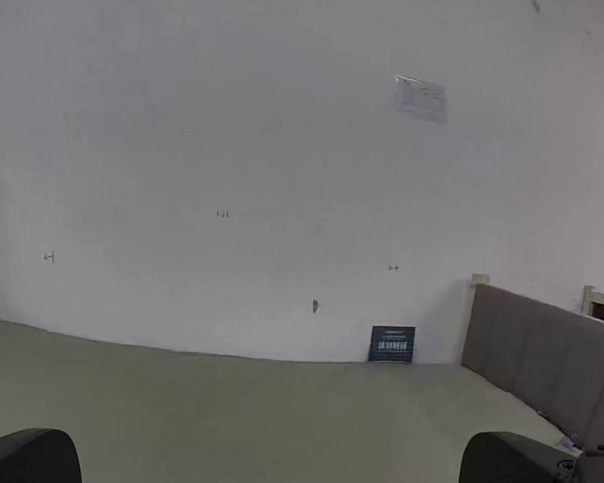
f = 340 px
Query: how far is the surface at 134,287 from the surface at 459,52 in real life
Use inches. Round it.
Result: Around 61 in
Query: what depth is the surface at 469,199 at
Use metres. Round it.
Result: Around 1.22 m
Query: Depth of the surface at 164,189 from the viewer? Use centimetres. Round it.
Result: Around 105 cm
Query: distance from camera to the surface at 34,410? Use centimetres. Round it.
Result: Around 51 cm
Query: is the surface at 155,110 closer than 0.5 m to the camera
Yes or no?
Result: No
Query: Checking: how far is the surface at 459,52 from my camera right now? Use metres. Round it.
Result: Around 1.19 m
